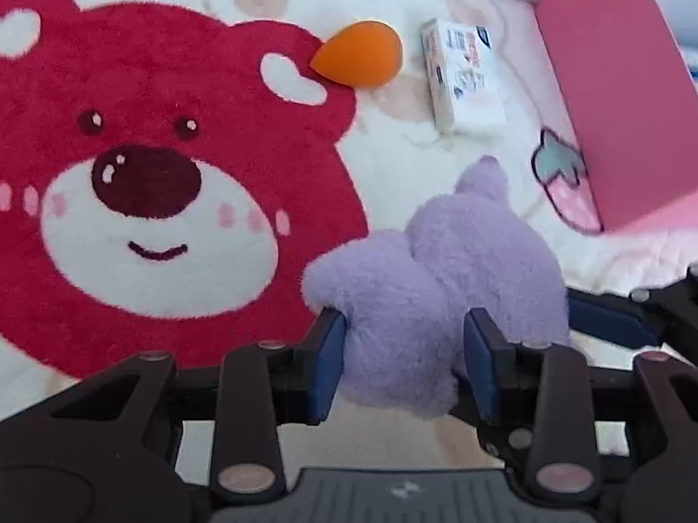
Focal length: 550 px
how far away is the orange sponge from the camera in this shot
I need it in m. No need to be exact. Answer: 0.30
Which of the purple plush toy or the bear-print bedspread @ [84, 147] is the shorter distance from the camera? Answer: purple plush toy
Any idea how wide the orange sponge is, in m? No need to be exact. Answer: 0.04
